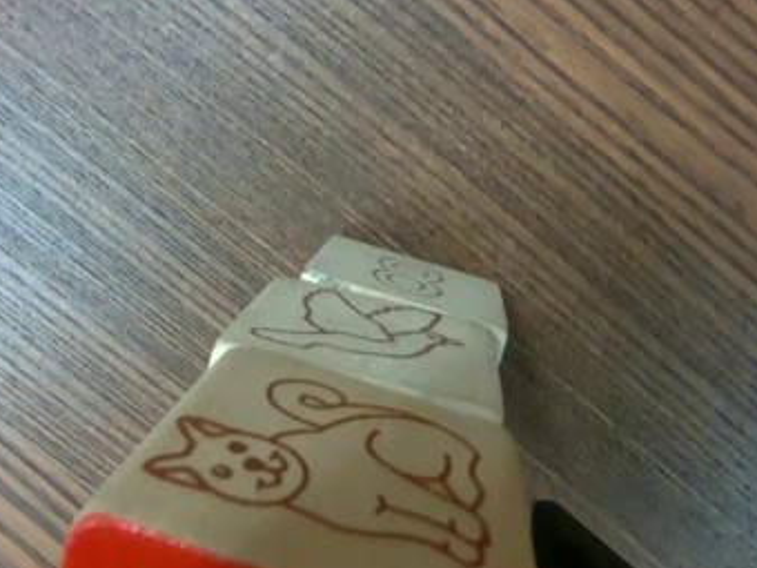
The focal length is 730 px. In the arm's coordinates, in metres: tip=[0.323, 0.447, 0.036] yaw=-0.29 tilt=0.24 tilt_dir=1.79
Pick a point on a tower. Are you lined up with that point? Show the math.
Tower: pixel (357, 455)
Where the gripper would land: (379, 401)
Error right in the image: about 0.004 m
Error up in the image: about 0.025 m (measured parallel to the ground, though from here the point appears below the landing spot)
Image right, in the arm's axes = (cos(yaw), sin(yaw)) = (cos(-0.29), sin(-0.29)) = (0.958, -0.286)
Image up, in the arm's axes = (-sin(yaw), cos(yaw)) = (0.286, 0.958)
Move = error right * image right + error up * image up = 0.004 * (0.958, -0.286) + 0.025 * (0.286, 0.958) = (0.011, 0.023) m
Goal = tip + move = (0.323, 0.447) + (0.011, 0.023) = (0.334, 0.470) m
Distance to move = sqrt(0.011^2 + 0.023^2) = 0.025 m
Lined up (within 0.02 m)? 0.025 >= 0.02, so no
